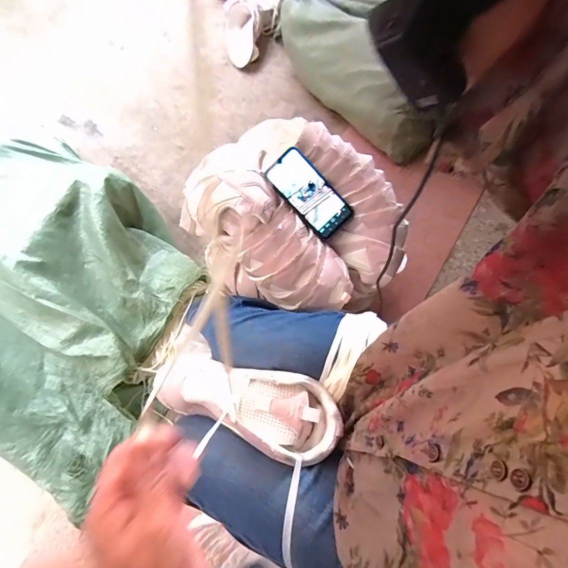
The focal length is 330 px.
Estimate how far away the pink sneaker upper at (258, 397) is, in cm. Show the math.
Edge pixels: (173, 365), (337, 442)
True span parallel to the image plane ≈ 24.4 cm
Span in pixels = √((337 - 173)² + (442 - 365)²) = 181 px
Depth = focal length × true span / span in pixels = 330 × 24.4 / 181 = 44.5 cm
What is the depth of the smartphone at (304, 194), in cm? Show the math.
Edge pixels: (277, 159), (340, 229)
True span parallel to the image plane ≈ 16.8 cm
Span in pixels = √((340 - 277)² + (229 - 159)²) = 94 px
Depth = focal length × true span / span in pixels = 330 × 16.8 / 94 = 59.0 cm
